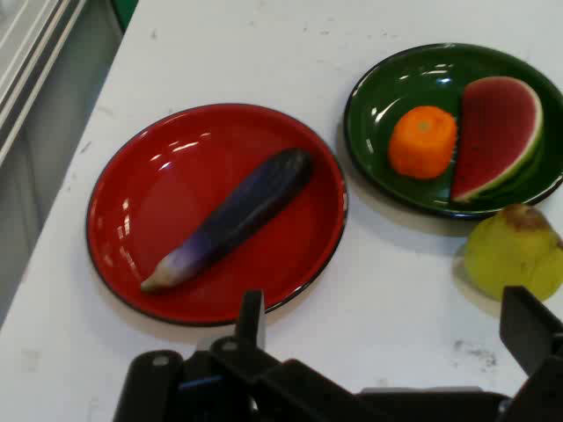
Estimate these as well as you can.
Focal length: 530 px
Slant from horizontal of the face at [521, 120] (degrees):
36°
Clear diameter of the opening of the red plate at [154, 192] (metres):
0.23 m
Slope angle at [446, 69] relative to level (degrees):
34°
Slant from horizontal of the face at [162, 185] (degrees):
2°
